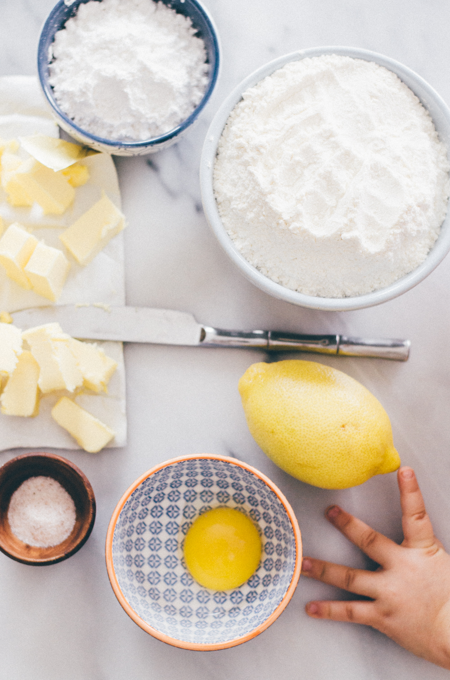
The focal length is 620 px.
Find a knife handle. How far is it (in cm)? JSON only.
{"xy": [306, 344], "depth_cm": 33.1}
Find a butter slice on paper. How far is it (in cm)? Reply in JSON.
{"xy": [54, 151], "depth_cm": 31.7}
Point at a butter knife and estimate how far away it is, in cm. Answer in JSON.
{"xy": [196, 331], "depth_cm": 32.8}
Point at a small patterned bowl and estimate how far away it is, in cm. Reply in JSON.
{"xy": [163, 558], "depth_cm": 31.6}
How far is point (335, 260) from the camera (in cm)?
28.3
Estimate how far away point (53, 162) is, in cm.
31.2
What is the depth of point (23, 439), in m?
0.332
